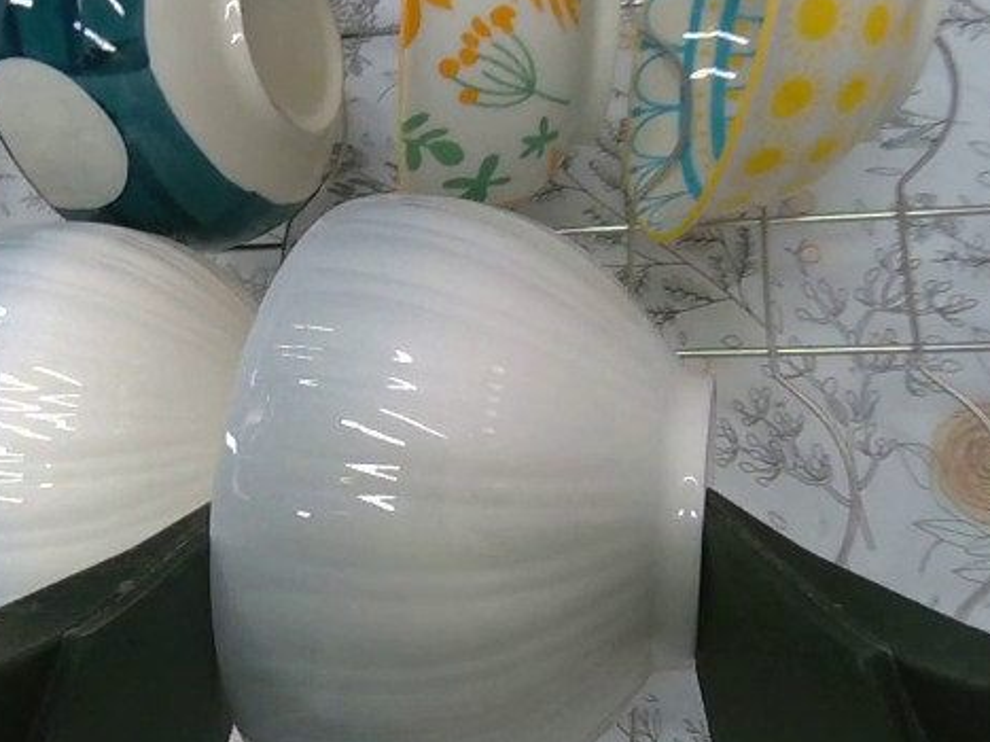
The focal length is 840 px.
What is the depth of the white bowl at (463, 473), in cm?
12.3
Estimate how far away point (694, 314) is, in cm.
28.9
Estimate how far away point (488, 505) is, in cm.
11.4
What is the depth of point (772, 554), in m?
0.107
